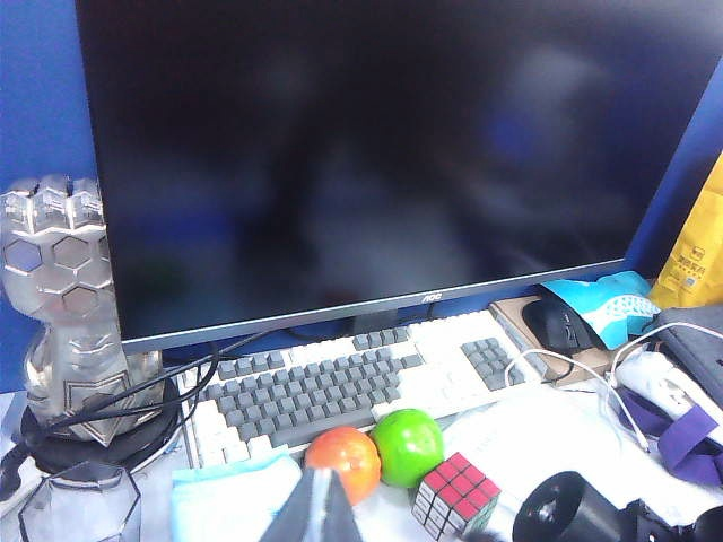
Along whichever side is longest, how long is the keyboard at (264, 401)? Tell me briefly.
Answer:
At full length, the keyboard at (264, 401) measures close to 408mm.
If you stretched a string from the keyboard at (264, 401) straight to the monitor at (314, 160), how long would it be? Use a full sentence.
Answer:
A straight line from the keyboard at (264, 401) to the monitor at (314, 160) would be 293mm long.
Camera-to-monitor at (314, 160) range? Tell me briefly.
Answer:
The monitor at (314, 160) lies at roughly 400mm from the camera.
